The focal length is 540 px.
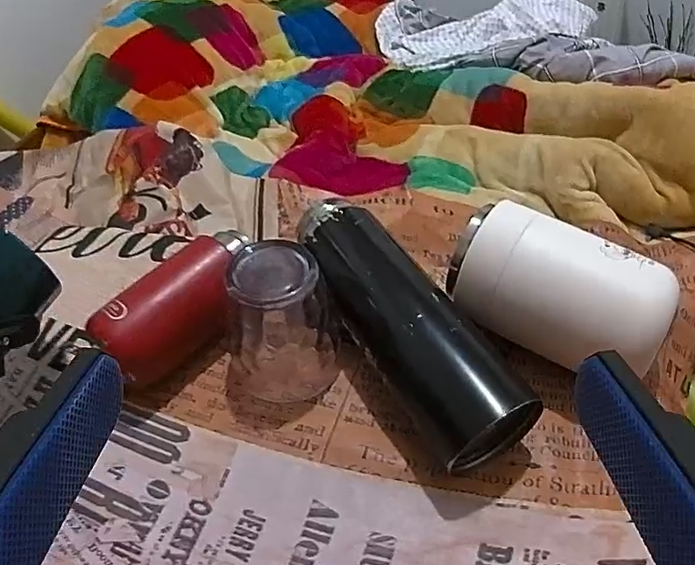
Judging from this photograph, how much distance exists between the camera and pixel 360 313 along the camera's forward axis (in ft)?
1.049

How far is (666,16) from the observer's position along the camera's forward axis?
1656mm

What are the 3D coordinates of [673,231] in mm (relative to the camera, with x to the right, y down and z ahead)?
(396, -49, 572)

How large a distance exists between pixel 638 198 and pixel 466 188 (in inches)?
8.45

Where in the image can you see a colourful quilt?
(291, 89)

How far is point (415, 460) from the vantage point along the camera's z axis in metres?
0.301

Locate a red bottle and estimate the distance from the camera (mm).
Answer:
(167, 310), 321 mm

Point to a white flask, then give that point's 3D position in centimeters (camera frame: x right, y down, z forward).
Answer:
(566, 286), at (12.5, 0.5, 29.2)

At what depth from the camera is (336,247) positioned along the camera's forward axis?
34.7 centimetres

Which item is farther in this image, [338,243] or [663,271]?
[338,243]

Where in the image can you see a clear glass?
(277, 327)

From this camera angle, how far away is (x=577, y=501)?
0.271 meters

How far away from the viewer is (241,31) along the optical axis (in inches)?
35.04

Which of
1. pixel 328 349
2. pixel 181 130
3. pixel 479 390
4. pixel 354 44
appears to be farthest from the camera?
pixel 354 44

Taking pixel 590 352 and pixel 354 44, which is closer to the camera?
pixel 590 352

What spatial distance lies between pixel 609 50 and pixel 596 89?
0.124 metres

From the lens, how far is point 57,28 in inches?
57.53

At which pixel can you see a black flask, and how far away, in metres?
(412, 336), 0.292 metres

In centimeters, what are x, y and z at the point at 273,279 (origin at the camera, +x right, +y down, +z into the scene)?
(-4.1, -0.1, 29.9)

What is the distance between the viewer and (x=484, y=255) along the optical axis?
31.6 cm

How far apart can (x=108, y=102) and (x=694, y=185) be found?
2.677 feet

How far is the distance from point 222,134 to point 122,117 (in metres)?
0.149
